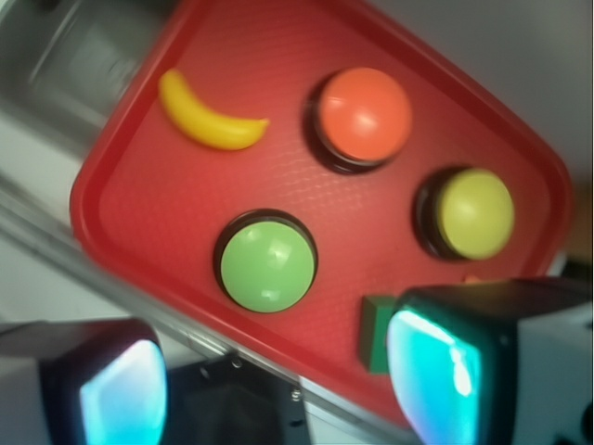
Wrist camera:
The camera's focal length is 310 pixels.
Tell me which of the spot at column 567, row 238 and the yellow button at column 474, row 212 is more distant from the lens.
a. the spot at column 567, row 238
b. the yellow button at column 474, row 212
a.
What's the depth to the spot at column 529, row 140?
a. 2.4 inches
b. 4.8 inches
c. 9.5 inches
c.
Guess how far the spot at column 264, row 195 is from the lens.
a. 4.3 inches
b. 9.1 inches
c. 19.5 inches
b.
Distance of the spot at column 380, row 202 from the lens?
a. 9.5 inches
b. 15.7 inches
c. 25.9 inches
d. 5.8 inches
a.
From where this photo was taken, how far away is the spot at column 96, row 110?
a. 39.6 inches
b. 84.3 inches
c. 18.6 inches
d. 8.8 inches
d.
how far away is the spot at column 305, row 190 from the camera in this shot
a. 9.3 inches
b. 4.7 inches
a.
what is distance of the spot at column 289, row 345 to the camera
a. 9.4 inches
b. 6.0 inches
c. 3.8 inches
a.
